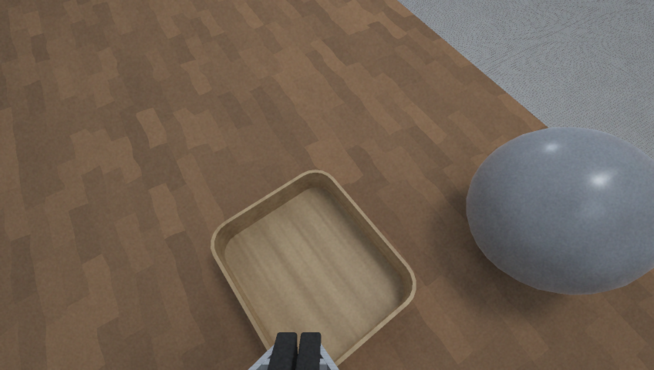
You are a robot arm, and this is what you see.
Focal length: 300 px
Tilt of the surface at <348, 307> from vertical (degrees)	90
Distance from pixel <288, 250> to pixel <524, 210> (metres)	0.101
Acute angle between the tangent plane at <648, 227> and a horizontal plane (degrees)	37
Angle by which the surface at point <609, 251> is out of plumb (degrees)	40
